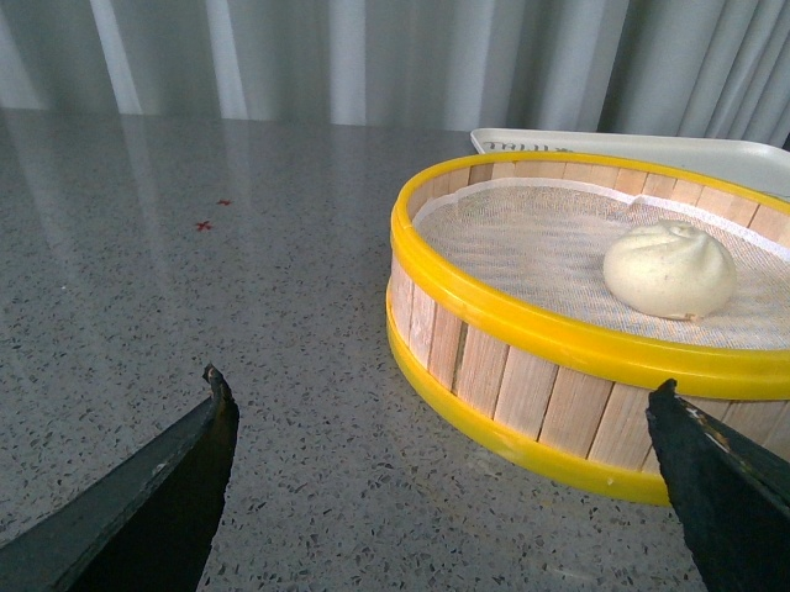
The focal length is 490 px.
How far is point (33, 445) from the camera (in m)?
0.190
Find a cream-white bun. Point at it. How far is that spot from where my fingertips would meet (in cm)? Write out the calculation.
Where the fingertips would meet: at (438, 407), depth ~ 10.2 cm
Cream-white bun: at (664, 268), depth ~ 22.8 cm
Ahead = object depth - fingertip depth = 22.8 - 10.2 = 12.6 cm
Right of the fingertips ~ 11.7 cm
Down from the fingertips ~ -3.8 cm
Straight-line distance = sqrt(ahead**2 + right**2 + down**2) = sqrt(12.6**2 + 11.7**2 + (-3.8)**2) = 17.6 cm
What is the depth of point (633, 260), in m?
0.238
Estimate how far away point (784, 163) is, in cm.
59.2
